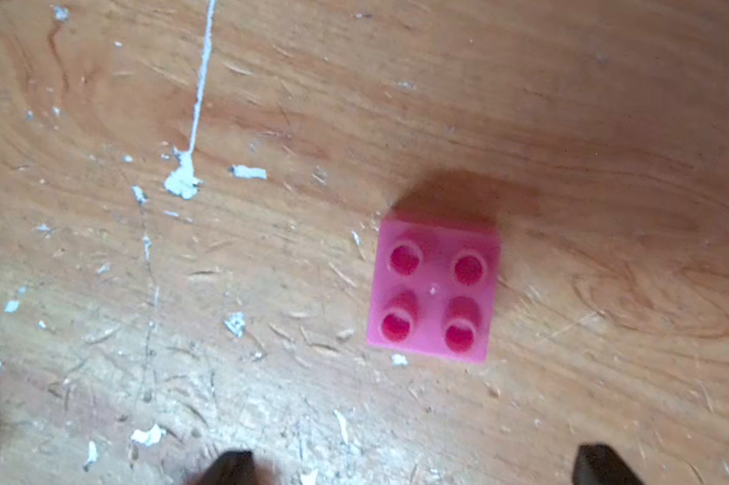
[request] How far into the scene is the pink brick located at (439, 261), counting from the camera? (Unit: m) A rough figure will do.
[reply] 0.14 m
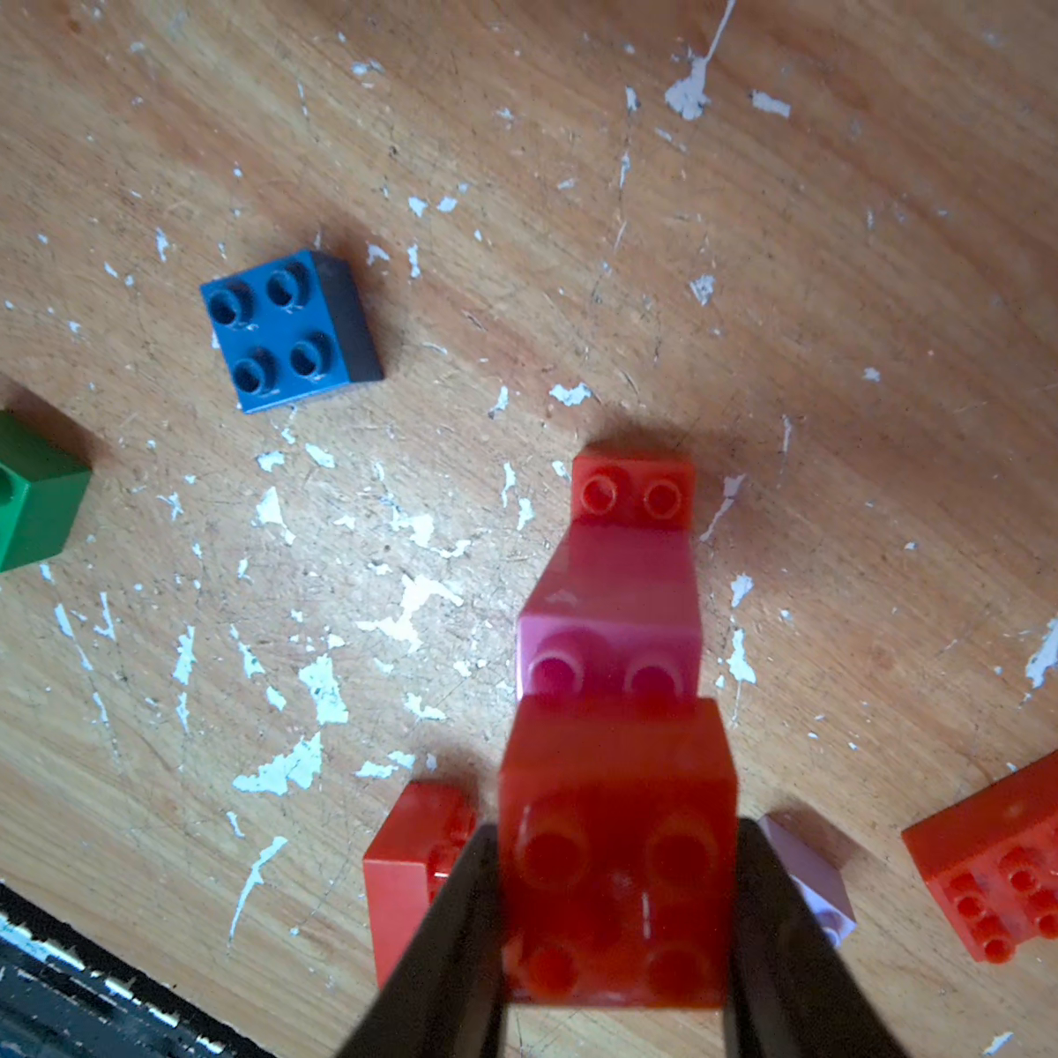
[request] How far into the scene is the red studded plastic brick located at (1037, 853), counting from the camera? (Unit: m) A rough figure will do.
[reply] 0.17 m
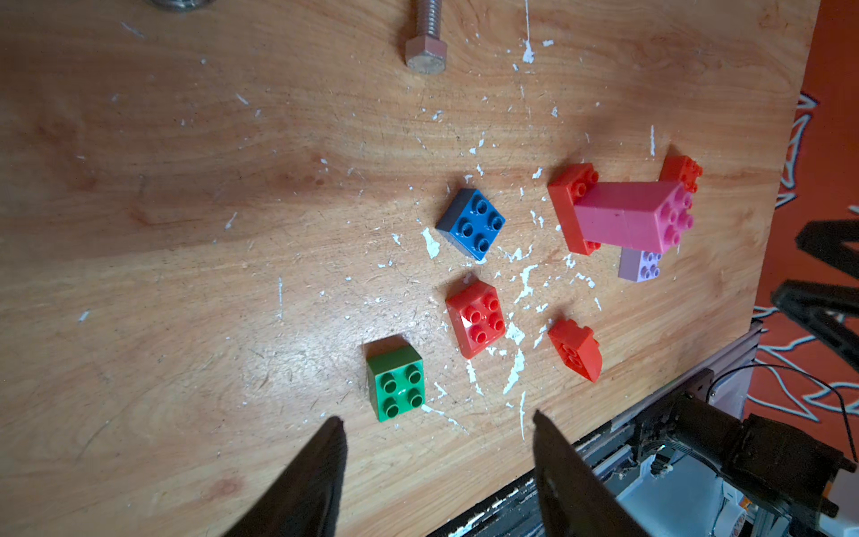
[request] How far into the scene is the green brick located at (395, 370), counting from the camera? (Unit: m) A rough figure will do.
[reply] 0.18 m
